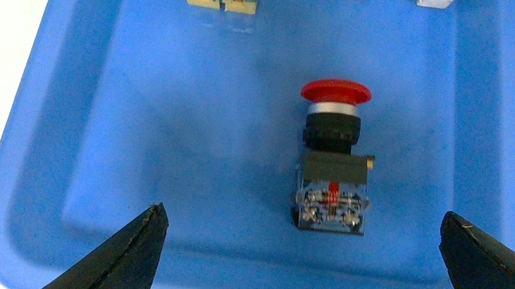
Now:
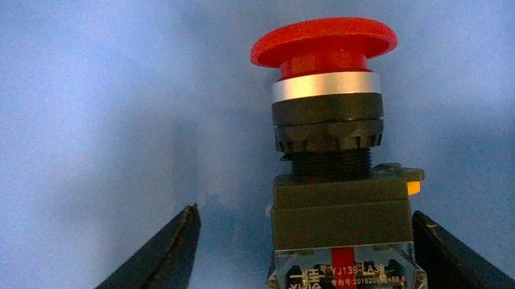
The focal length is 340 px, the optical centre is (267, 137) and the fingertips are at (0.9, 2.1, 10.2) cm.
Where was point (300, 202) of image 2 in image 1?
[318, 158]
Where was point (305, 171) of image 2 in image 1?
[319, 148]
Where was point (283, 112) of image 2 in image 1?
[314, 118]
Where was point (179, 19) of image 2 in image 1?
[258, 63]
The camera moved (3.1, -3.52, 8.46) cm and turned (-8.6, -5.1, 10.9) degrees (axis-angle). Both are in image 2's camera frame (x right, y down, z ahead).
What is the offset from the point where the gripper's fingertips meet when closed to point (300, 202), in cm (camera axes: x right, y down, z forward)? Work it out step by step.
In image 1: (318, 158)
Lens distortion: small
With the camera's turn undone = (318, 158) rotated by (8.6, 5.1, -10.9) degrees = (348, 94)
Shift in y = 94 - 202 = -108 px
Pixels from centre = 94 - 137 = -43 px
Depth = (focal length × move down - pixels from centre × move ahead) / shift = (340 × (-3.52) - (-43) × 8.46) / (-108) = (-1196.8 - (-363.78)) / (-108) = -833.02 / (-108) = 7.7 cm
Right of the camera = (x - centre x) × depth / focal length = (300 - 267) × 7.7 / 340 = 0.7 cm
Down from the camera = (y - centre y) × depth / focal length = (202 - 137) × 7.7 / 340 = 1.5 cm
Offset = (right, down, depth) - fingertips = (0.7, 1.5, 7.7) - (0.9, 2.1, 10.2) = (-0.2, -0.6, -2.5) cm
If I closed now, would that point be between the fingertips? maybe
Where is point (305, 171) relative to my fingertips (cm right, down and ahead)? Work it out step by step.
In image 1: (319, 148)
Lens distortion: small
With the camera's turn undone = (319, 148) rotated by (8.6, 5.1, -10.9) degrees = (347, 84)
Shift in y = 84 - 171 = -87 px
Pixels from centre = 84 - 137 = -53 px
Depth = (focal length × move down - pixels from centre × move ahead) / shift = (340 × (-3.52) - (-53) × 8.46) / (-87) = (-1196.8 - (-448.38)) / (-87) = -748.42 / (-87) = 8.6 cm
Right of the camera = (x - centre x) × depth / focal length = (305 - 267) × 8.6 / 340 = 1.0 cm
Down from the camera = (y - centre y) × depth / focal length = (171 - 137) × 8.6 / 340 = 0.9 cm
Offset = (right, down, depth) - fingertips = (1.0, 0.9, 8.6) - (0.9, 2.1, 10.2) = (0.1, -1.2, -1.6) cm
If I closed now, would that point be between the fingertips? no
